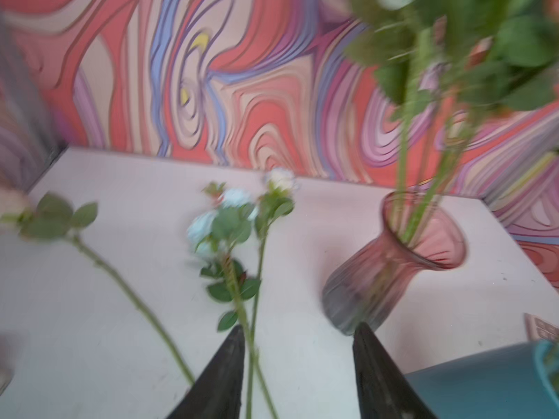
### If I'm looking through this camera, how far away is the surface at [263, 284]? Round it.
16 in

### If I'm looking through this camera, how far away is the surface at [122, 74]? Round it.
18 in

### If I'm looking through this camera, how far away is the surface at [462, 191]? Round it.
29 in

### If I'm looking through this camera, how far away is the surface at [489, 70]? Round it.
7 in

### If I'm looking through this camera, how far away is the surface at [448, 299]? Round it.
18 in

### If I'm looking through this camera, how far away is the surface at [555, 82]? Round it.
7 in

